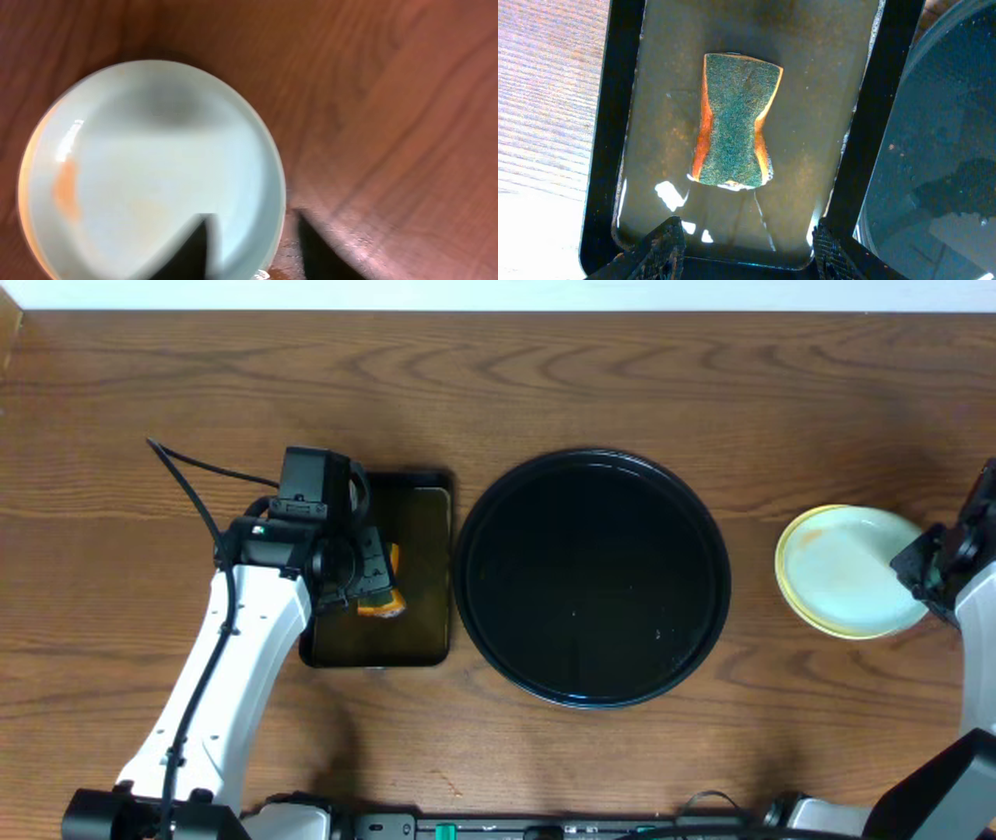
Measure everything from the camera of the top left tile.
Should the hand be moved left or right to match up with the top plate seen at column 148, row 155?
Left

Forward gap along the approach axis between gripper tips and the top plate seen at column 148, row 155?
11.3 centimeters

